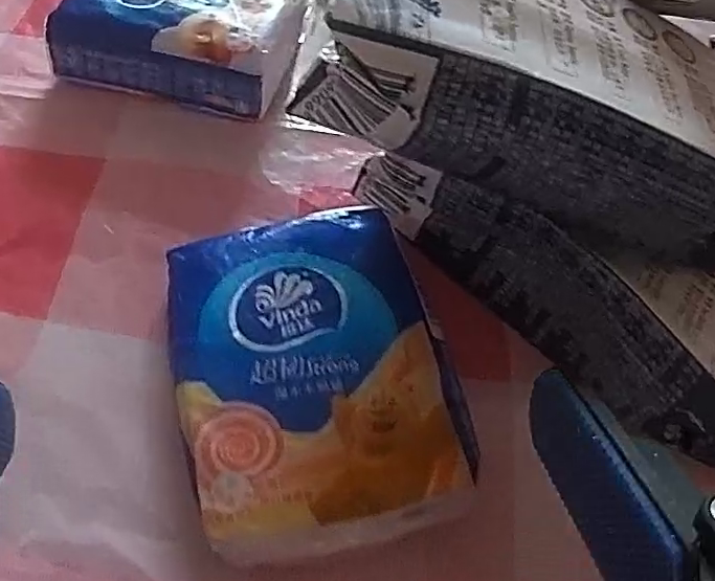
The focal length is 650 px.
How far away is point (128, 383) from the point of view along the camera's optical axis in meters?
0.14

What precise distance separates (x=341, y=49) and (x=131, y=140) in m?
0.09

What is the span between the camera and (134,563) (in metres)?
0.12

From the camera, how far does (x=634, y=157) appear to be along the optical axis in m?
0.12

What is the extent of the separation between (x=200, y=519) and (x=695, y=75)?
15.2 cm

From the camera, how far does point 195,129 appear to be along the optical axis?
18.2 cm

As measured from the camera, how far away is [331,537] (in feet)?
0.38

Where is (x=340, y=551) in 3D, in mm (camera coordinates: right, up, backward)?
(-2, -54, -126)

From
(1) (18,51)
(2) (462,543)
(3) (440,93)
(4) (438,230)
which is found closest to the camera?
(3) (440,93)

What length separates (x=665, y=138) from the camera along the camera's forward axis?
11.6cm

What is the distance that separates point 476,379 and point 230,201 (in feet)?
0.26

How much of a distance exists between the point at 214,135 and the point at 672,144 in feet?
0.41

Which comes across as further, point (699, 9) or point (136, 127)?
point (136, 127)

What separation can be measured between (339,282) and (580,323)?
5.8cm

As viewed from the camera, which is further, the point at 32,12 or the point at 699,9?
the point at 32,12

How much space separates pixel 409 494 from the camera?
0.401 ft

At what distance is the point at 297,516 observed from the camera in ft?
0.38

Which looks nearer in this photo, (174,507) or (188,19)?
(174,507)

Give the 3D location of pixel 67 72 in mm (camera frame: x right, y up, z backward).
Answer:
(-91, 67, -179)

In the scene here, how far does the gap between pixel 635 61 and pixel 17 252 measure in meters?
0.16

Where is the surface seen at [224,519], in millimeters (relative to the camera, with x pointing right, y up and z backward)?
(-23, -43, -113)

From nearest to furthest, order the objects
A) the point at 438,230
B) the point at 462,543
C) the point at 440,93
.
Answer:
the point at 440,93
the point at 462,543
the point at 438,230

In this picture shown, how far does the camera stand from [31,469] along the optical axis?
122 millimetres
